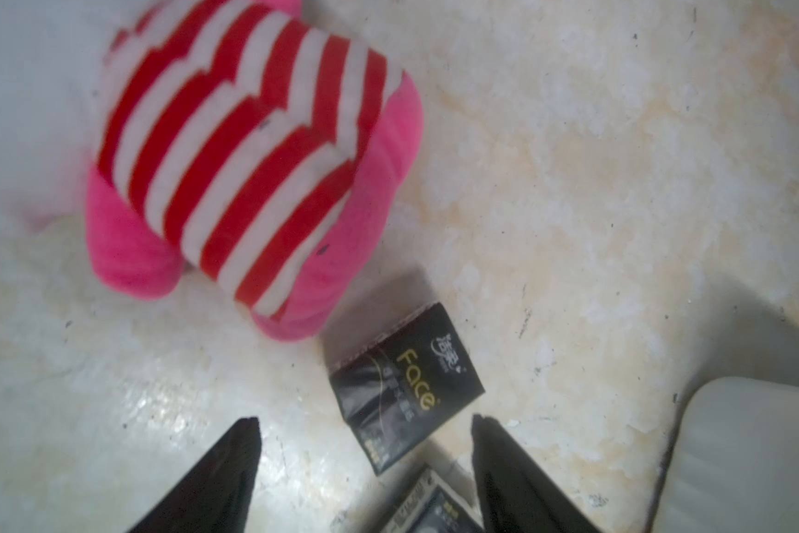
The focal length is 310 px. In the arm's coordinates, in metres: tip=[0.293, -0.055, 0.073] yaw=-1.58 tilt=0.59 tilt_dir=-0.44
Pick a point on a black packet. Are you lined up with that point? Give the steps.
Black packet: pixel (411, 381)
Where the gripper would land: (348, 389)
Offset right in the image ≈ 0.028 m
Offset up in the image ≈ 0.001 m
Image right, in the arm's axes = (cos(yaw), sin(yaw)) = (cos(-1.58), sin(-1.58)) = (-0.009, -1.000)
Image up, in the arm's axes = (-sin(yaw), cos(yaw)) = (1.000, -0.009)
Move = offset right * image right + offset up * image up = 0.028 * (-0.009, -1.000) + 0.001 * (1.000, -0.009) = (0.001, -0.028) m
Target = tip + move = (0.293, -0.055) + (0.001, -0.028) = (0.294, -0.083) m
Distance to move = sqrt(0.001^2 + (-0.028)^2) = 0.028 m
Lined up (within 0.02 m)? 0.028 >= 0.02, so no
